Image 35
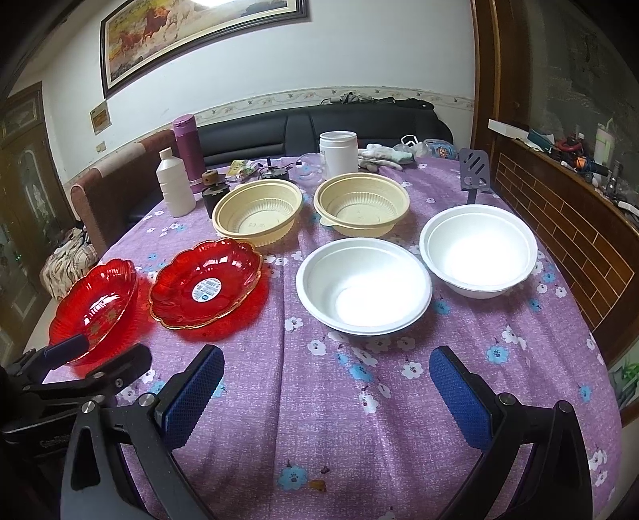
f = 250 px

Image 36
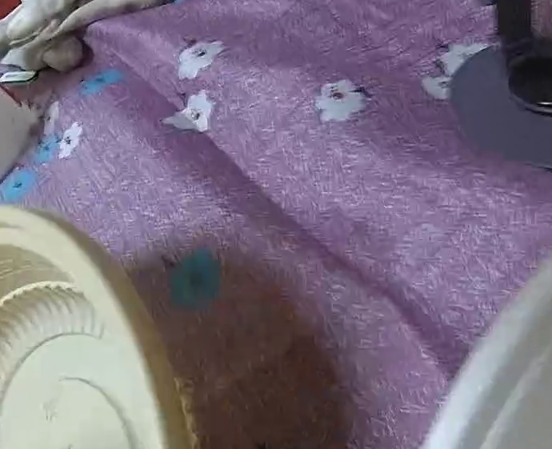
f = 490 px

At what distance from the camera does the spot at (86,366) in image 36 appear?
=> It's about 5.3 in away.
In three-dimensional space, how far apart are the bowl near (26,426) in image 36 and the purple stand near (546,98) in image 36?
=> Somewhere around 8.5 in.
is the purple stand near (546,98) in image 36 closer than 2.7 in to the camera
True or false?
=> false
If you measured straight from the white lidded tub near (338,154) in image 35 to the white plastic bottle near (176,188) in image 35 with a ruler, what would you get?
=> Close to 14.4 in.
